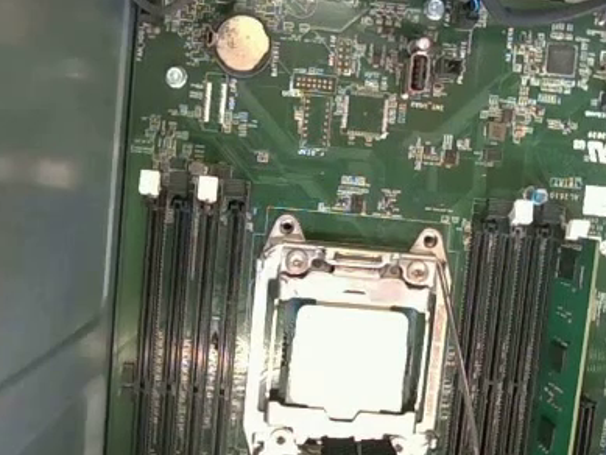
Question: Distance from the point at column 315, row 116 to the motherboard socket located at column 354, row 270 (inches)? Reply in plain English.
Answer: Approximately 2.4 inches.

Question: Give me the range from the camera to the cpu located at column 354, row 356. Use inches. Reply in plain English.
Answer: 9.3 inches from the camera.

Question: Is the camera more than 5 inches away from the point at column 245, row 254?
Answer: yes

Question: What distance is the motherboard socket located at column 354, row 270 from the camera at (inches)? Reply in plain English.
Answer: It's about 9.3 inches away.

